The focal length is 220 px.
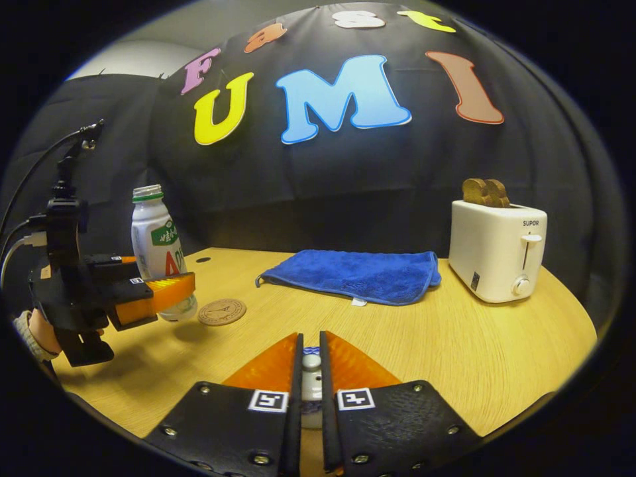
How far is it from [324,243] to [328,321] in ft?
1.10

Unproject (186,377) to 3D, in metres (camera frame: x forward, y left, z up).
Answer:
(0.158, 0.150, -0.184)

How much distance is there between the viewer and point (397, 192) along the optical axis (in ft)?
1.58

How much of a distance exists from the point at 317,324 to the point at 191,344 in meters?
0.19

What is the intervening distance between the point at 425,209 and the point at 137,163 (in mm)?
1137

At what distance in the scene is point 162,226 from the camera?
18.3 centimetres

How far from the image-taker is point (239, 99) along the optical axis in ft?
1.74

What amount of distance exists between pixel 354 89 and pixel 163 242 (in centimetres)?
59.0

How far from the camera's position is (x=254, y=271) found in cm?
53.8

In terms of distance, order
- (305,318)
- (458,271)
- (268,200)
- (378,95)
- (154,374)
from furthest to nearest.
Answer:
1. (268,200)
2. (378,95)
3. (458,271)
4. (305,318)
5. (154,374)

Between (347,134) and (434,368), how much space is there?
56.0 centimetres

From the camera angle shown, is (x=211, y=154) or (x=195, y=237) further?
(x=195, y=237)

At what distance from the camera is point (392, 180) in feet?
1.57

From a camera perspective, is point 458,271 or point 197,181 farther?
point 197,181

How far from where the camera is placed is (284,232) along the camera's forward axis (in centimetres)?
63.8

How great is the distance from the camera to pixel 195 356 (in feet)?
0.66

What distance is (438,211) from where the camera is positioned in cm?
45.6

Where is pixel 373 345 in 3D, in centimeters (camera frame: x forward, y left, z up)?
(21.9, -7.0, -14.6)

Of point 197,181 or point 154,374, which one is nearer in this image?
point 154,374

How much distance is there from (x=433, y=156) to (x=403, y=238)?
0.822ft

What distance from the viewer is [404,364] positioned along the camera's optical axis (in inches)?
6.94

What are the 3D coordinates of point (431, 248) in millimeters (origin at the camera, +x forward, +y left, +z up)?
(485, -292, -28)

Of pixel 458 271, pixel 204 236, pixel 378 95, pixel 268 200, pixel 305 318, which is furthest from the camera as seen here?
pixel 204 236
